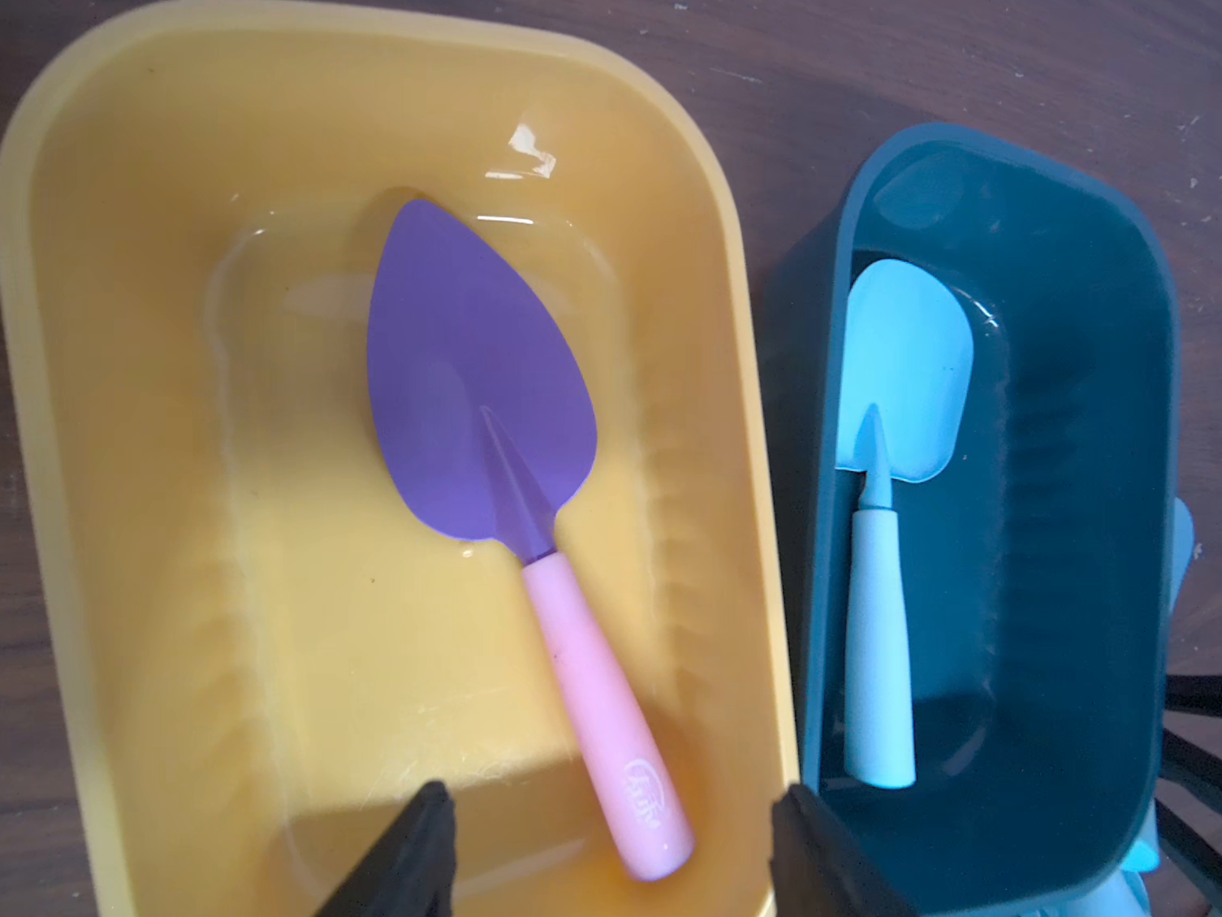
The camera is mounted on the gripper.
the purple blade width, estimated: 68 millimeters
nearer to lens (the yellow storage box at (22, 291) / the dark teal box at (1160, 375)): The yellow storage box
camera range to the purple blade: 184 millimeters
